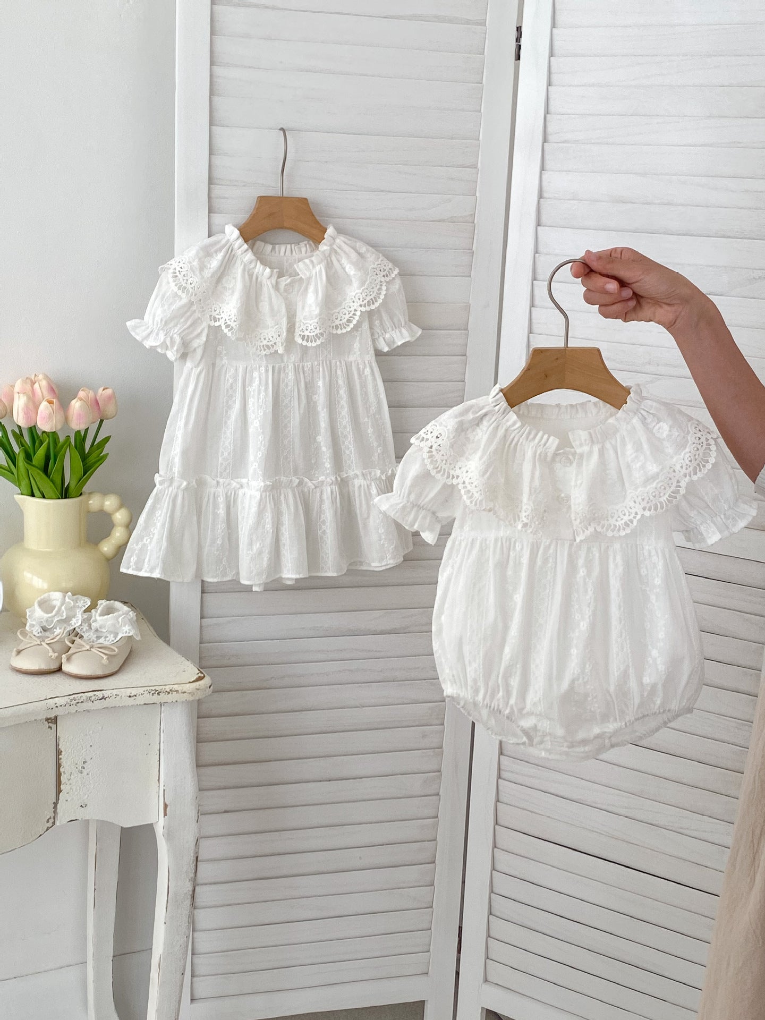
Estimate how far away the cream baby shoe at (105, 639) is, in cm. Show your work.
Opposite edges: (121, 603), (85, 678)
Physical size across the line of sight ≈ 12.1 cm
Apparent size = √((121 - 85)² + (678 - 603)²) = 83 px
Focal length ≈ 950 px
Distance from the camera = focal length · physical size / apparent size = 950 · 12.1 / 83 = 138.5 cm
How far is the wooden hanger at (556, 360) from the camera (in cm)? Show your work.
Opposite edges: (569, 258), (569, 390)
Physical size across the line of sight ≈ 16.3 cm
Apparent size = 390 - 258 = 132 px
Distance from the camera = focal length · physical size / apparent size = 950 · 16.3 / 132 = 117.3 cm
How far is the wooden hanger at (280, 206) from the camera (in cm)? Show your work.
Opposite edges: (282, 128), (282, 228)
Physical size across the line of sight ≈ 15.9 cm
Apparent size = 228 - 128 = 100 px
Distance from the camera = focal length · physical size / apparent size = 950 · 15.9 / 100 = 151.1 cm
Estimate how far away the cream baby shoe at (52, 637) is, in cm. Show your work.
Opposite edges: (64, 593), (27, 673)
Physical size across the line of sight ≈ 12.8 cm
Apparent size = √((64 - 27)² + (673 - 593)²) = 88 px
Distance from the camera = focal length · physical size / apparent size = 950 · 12.8 / 88 = 138.2 cm
